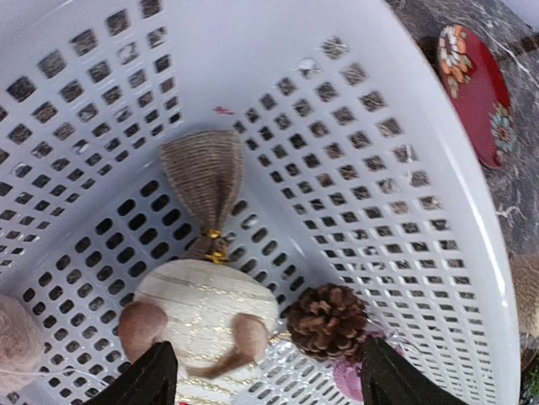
the brown pine cone at (328, 316) fingertip range (centimeters)	5.5
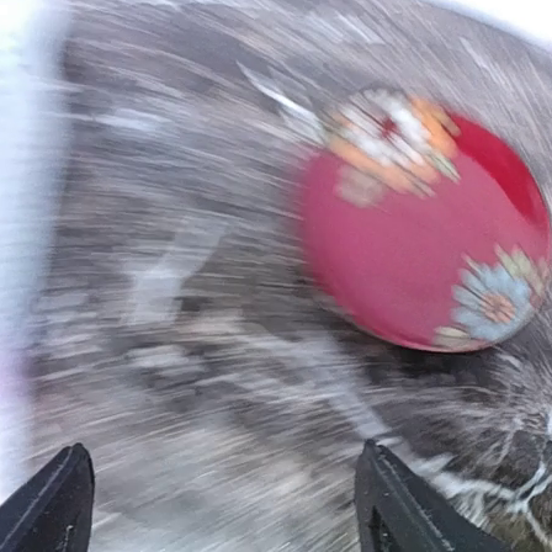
the red plate at (426, 228) fingertip range (centimeters)	18.5
